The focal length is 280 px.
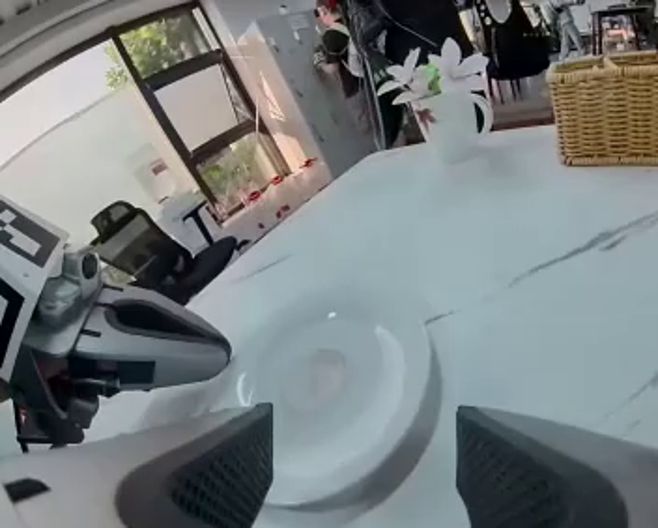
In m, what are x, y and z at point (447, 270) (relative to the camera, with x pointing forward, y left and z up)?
(0.195, -0.087, -0.004)

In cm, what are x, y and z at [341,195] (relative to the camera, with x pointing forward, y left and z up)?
(44.9, -1.9, 11.1)

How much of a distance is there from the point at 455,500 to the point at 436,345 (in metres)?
0.082

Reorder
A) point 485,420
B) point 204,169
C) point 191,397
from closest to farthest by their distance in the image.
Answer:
point 485,420
point 191,397
point 204,169

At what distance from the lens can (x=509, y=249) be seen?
0.178m

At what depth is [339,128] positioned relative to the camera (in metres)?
2.535

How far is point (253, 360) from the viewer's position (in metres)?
0.216

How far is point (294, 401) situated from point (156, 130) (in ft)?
9.850

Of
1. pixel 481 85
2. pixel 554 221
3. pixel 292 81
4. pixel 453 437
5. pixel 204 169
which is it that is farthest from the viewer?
pixel 204 169

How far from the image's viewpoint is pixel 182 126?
246.3 centimetres

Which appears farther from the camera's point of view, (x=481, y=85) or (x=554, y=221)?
(x=481, y=85)

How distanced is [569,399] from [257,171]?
3155 mm

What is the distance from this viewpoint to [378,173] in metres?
0.458

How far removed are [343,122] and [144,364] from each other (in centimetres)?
277.9

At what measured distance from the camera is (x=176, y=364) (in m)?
0.171

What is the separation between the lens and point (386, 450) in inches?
4.45

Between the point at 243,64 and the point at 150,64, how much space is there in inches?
35.74

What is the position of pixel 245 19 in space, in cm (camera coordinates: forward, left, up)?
(230.0, 88.9, 242.2)

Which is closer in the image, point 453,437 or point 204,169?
point 453,437

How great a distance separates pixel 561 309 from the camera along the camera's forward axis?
12.2 centimetres

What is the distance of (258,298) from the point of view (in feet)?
0.978

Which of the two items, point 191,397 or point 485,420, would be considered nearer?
point 485,420

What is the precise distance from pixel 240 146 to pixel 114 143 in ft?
3.940
